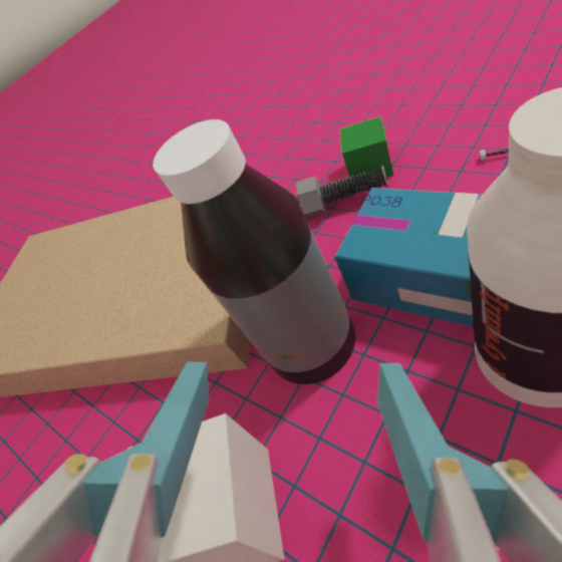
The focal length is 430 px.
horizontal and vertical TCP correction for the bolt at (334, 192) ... 1 inch right, 2 inches up.
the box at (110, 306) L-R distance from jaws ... 5 inches left.
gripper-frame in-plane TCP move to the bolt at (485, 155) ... 5 inches right, 3 inches up.
